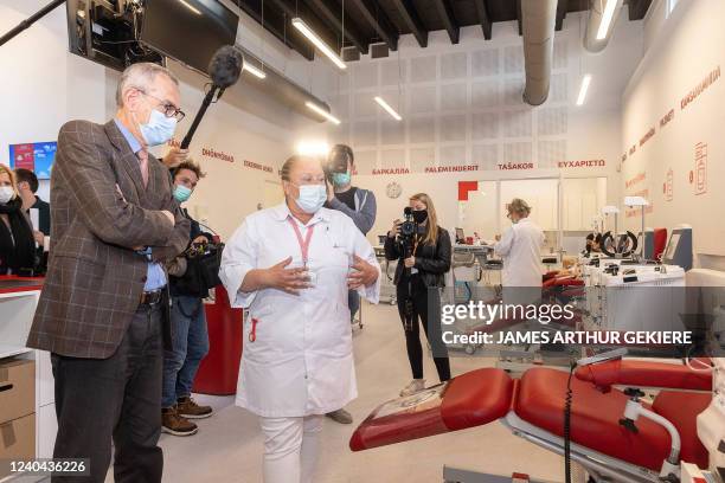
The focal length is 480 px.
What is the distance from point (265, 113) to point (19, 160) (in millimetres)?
6213

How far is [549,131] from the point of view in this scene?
393 inches

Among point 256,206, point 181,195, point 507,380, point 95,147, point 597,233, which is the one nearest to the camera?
point 95,147

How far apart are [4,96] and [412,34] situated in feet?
27.1

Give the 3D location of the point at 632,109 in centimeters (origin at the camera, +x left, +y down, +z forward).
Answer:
(-464, -227, 834)

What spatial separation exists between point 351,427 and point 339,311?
154 centimetres

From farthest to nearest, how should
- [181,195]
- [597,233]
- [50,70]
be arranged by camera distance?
1. [597,233]
2. [50,70]
3. [181,195]

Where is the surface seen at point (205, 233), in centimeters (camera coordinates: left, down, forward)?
(102, -5, 314)

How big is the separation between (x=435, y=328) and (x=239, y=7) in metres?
7.67

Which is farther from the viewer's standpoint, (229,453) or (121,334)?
(229,453)

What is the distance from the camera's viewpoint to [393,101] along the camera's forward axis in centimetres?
1093

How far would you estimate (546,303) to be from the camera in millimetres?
5086

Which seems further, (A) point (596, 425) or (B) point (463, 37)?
(B) point (463, 37)

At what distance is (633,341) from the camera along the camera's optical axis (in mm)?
2854

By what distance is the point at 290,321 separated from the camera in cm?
181

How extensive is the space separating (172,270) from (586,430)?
7.46 feet

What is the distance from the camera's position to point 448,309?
3.70 metres

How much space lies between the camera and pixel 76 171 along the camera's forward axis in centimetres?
141

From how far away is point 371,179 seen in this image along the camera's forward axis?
439 inches

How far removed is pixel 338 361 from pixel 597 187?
10.4 m

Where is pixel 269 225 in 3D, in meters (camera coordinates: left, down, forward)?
(0.37, -0.06, 1.91)

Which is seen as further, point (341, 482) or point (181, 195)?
point (181, 195)

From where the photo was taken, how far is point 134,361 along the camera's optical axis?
158cm
